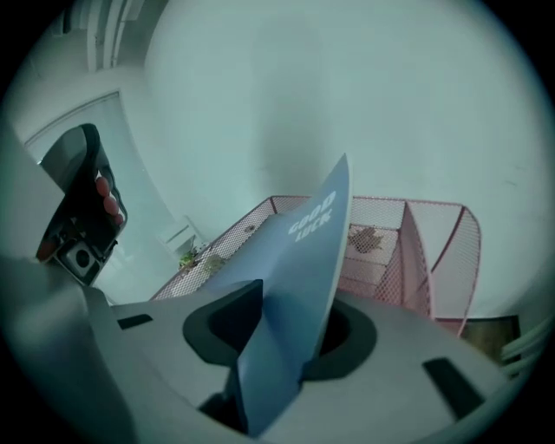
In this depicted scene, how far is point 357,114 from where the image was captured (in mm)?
260

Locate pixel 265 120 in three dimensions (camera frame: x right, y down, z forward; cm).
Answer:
(-4.3, -33.7, 38.3)

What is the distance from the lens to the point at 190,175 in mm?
777

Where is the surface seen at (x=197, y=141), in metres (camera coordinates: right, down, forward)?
(-0.459, -0.435, 0.605)

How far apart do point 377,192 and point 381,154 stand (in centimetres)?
12.1

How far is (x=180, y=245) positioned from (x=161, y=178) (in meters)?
0.671

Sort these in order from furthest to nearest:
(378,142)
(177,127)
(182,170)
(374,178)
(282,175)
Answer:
(182,170) → (177,127) → (282,175) → (374,178) → (378,142)

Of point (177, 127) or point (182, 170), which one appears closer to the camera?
point (177, 127)

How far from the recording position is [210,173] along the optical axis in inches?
26.89

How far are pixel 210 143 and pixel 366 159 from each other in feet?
2.254

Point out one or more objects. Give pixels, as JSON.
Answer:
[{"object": "notebook", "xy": [303, 260]}, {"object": "pink mesh desk organizer", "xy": [408, 251]}]

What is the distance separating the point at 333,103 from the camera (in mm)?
270

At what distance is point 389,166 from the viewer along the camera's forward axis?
29.6 cm

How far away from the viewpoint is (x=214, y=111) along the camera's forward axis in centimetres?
44.3

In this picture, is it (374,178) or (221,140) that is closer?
(374,178)

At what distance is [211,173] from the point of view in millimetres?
678

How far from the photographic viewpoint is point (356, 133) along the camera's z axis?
0.293 m

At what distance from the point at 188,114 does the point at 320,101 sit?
2.289ft
